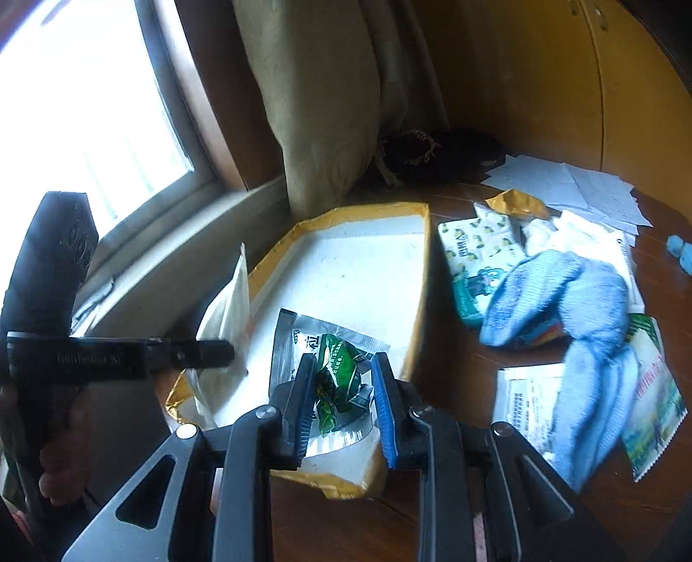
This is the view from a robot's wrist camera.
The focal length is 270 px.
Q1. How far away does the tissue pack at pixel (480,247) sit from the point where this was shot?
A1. 225 millimeters

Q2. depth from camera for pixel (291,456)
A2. 64 millimeters

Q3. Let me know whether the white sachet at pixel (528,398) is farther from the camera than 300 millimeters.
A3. Nope

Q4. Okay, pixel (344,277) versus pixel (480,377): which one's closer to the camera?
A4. Pixel (480,377)

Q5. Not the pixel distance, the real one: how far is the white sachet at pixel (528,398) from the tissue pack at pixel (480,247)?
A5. 143 millimeters

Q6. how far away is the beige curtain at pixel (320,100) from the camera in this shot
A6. 287 millimeters

